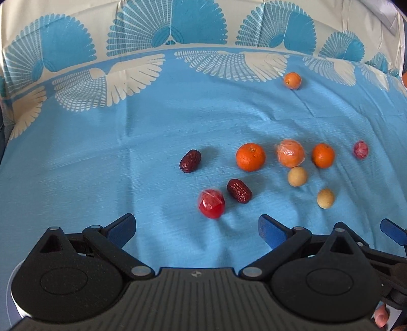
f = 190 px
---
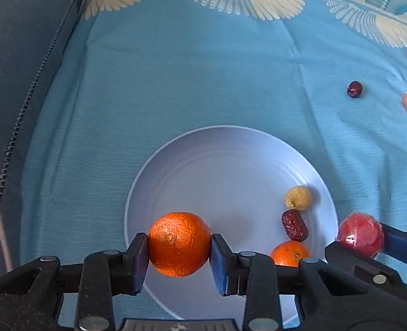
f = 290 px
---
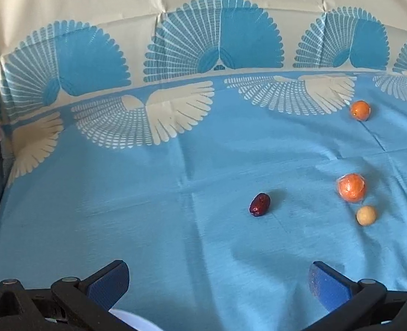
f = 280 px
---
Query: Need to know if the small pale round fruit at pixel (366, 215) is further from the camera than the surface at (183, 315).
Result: Yes.
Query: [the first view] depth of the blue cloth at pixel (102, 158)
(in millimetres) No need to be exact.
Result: 247
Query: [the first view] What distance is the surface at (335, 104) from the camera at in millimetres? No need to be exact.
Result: 311
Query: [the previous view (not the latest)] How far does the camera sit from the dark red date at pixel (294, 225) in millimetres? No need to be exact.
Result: 257
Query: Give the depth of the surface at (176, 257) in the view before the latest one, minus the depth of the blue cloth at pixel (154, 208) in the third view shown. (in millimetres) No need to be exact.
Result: -219
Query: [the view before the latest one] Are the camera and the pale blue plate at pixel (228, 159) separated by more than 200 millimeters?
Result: Yes.
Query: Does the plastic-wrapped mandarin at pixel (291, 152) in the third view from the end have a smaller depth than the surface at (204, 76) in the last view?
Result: Yes.
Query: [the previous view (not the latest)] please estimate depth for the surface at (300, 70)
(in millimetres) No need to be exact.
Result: 390
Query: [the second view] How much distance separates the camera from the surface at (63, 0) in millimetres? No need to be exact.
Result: 342
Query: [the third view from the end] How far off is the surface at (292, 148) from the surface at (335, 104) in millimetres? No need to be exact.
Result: 226
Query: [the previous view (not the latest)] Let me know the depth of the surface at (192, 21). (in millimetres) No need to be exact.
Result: 418
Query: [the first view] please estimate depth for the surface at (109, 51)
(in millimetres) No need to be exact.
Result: 325
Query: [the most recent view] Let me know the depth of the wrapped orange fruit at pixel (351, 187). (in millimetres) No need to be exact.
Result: 314
